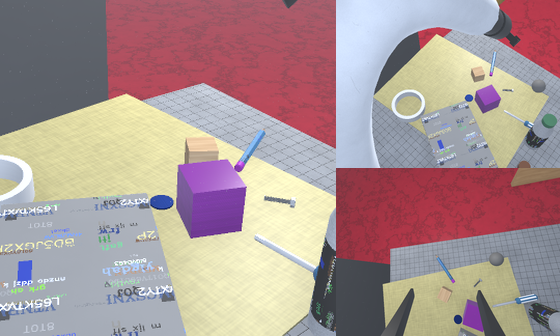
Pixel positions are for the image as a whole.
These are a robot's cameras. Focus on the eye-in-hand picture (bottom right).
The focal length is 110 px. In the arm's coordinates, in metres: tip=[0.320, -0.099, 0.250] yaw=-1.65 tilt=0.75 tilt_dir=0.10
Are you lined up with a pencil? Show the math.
Pencil: at (445, 269)
Spot straight below the gripper: (456, 281)
Gap right in the picture ≈ -0.036 m
Gap up in the picture ≈ 0.034 m
Picture right, in the arm's axes = (cos(yaw), sin(yaw)) = (cos(-1.65), sin(-1.65)) = (-0.079, -0.997)
Picture up, in the arm's axes = (-sin(yaw), cos(yaw)) = (0.997, -0.079)
Move = gap right * picture right + gap up * picture up = -0.036 * (-0.079, -0.997) + 0.034 * (0.997, -0.079) = (0.037, 0.033) m
Goal = tip + move = (0.320, -0.099) + (0.037, 0.033) = (0.357, -0.066) m
Distance to move = sqrt(0.037^2 + 0.033^2) = 0.050 m
Lined up (within 0.02 m)? 0.050 >= 0.02, so no
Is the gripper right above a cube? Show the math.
Cube: at (472, 316)
Spot straight below the gripper: (456, 281)
Gap right in the picture ≈ 0.044 m
Gap up in the picture ≈ -0.079 m
Picture right, in the arm's axes = (cos(yaw), sin(yaw)) = (cos(-1.65), sin(-1.65)) = (-0.079, -0.997)
Picture up, in the arm's axes = (-sin(yaw), cos(yaw)) = (0.997, -0.079)
Move = gap right * picture right + gap up * picture up = 0.044 * (-0.079, -0.997) + (-0.079) * (0.997, -0.079) = (-0.082, -0.038) m
Goal = tip + move = (0.320, -0.099) + (-0.082, -0.038) = (0.238, -0.137) m
Distance to move = sqrt((-0.082)^2 + (-0.038)^2) = 0.090 m
Lined up (within 0.02 m)? 0.090 >= 0.02, so no
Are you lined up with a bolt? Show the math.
Bolt: at (478, 282)
Spot straight below the gripper: (456, 281)
Gap right in the picture ≈ 0.064 m
Gap up in the picture ≈ -0.001 m
Picture right, in the arm's axes = (cos(yaw), sin(yaw)) = (cos(-1.65), sin(-1.65)) = (-0.079, -0.997)
Picture up, in the arm's axes = (-sin(yaw), cos(yaw)) = (0.997, -0.079)
Move = gap right * picture right + gap up * picture up = 0.064 * (-0.079, -0.997) + (-0.001) * (0.997, -0.079) = (-0.006, -0.064) m
Goal = tip + move = (0.320, -0.099) + (-0.006, -0.064) = (0.314, -0.163) m
Distance to move = sqrt((-0.006)^2 + (-0.064)^2) = 0.064 m
Lined up (within 0.02 m)? 0.064 >= 0.02, so no
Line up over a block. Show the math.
Block: at (444, 294)
Spot straight below the gripper: (456, 281)
Gap right in the picture ≈ -0.031 m
Gap up in the picture ≈ -0.036 m
Picture right, in the arm's axes = (cos(yaw), sin(yaw)) = (cos(-1.65), sin(-1.65)) = (-0.079, -0.997)
Picture up, in the arm's axes = (-sin(yaw), cos(yaw)) = (0.997, -0.079)
Move = gap right * picture right + gap up * picture up = -0.031 * (-0.079, -0.997) + (-0.036) * (0.997, -0.079) = (-0.033, 0.034) m
Goal = tip + move = (0.320, -0.099) + (-0.033, 0.034) = (0.287, -0.065) m
Distance to move = sqrt((-0.033)^2 + 0.034^2) = 0.047 m
Lined up before the move (within 0.02 m)? 0.047 >= 0.02, so no
